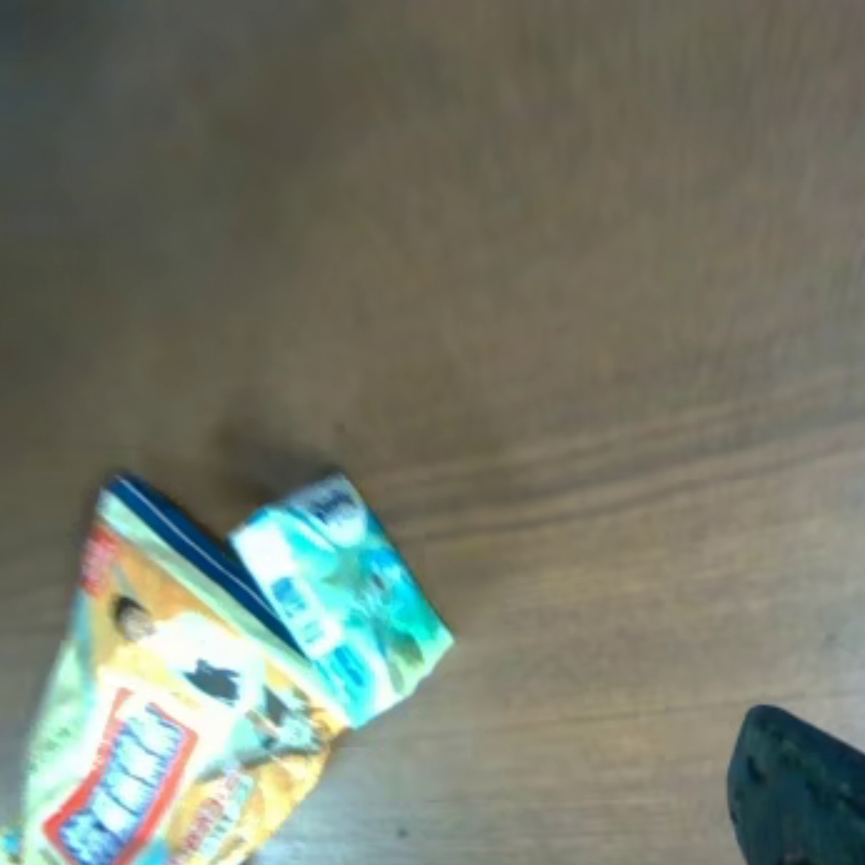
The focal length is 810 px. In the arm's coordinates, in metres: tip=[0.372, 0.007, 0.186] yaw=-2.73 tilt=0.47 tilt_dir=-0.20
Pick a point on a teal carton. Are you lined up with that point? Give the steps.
Teal carton: pixel (313, 548)
Going straight down, the gripper lands at: (567, 465)
Offset right in the image ~ -0.082 m
Offset up in the image ~ -0.032 m
Image right, in the arm's axes = (cos(yaw), sin(yaw)) = (cos(-2.73), sin(-2.73)) = (-0.916, -0.400)
Image up, in the arm's axes = (-sin(yaw), cos(yaw)) = (0.400, -0.916)
Move = offset right * image right + offset up * image up = -0.082 * (-0.916, -0.400) + (-0.032) * (0.400, -0.916) = (0.062, 0.062) m
Goal = tip + move = (0.372, 0.007) + (0.062, 0.062) = (0.434, 0.069) m
Distance to move = sqrt(0.062**2 + 0.062**2) = 0.088 m
Lined up (within 0.02 m)? 0.088 >= 0.02, so no
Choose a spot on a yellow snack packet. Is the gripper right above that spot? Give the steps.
Yellow snack packet: pixel (191, 716)
Going straight down, the gripper lands at: (567, 465)
Offset right in the image ~ -0.135 m
Offset up in the image ~ -0.106 m
Image right, in the arm's axes = (cos(yaw), sin(yaw)) = (cos(-2.73), sin(-2.73)) = (-0.916, -0.400)
Image up, in the arm's axes = (-sin(yaw), cos(yaw)) = (0.400, -0.916)
Move = offset right * image right + offset up * image up = -0.135 * (-0.916, -0.400) + (-0.106) * (0.400, -0.916) = (0.081, 0.151) m
Goal = tip + move = (0.372, 0.007) + (0.081, 0.151) = (0.453, 0.158) m
Distance to move = sqrt(0.081**2 + 0.151**2) = 0.171 m
Lined up (within 0.02 m)? 0.171 >= 0.02, so no
